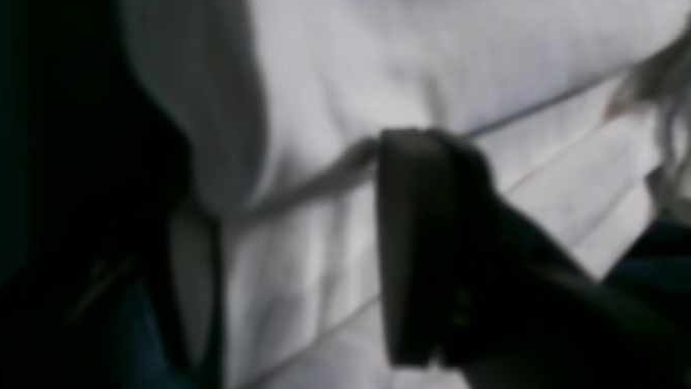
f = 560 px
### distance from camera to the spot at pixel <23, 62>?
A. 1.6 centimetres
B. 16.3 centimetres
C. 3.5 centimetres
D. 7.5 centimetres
D.

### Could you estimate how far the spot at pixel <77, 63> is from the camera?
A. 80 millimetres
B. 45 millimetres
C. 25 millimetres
A.

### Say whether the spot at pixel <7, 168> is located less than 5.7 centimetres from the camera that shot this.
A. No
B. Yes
A.

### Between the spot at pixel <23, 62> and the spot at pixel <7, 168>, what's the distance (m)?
0.015 metres

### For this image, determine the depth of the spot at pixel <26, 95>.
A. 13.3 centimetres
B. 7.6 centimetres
B.

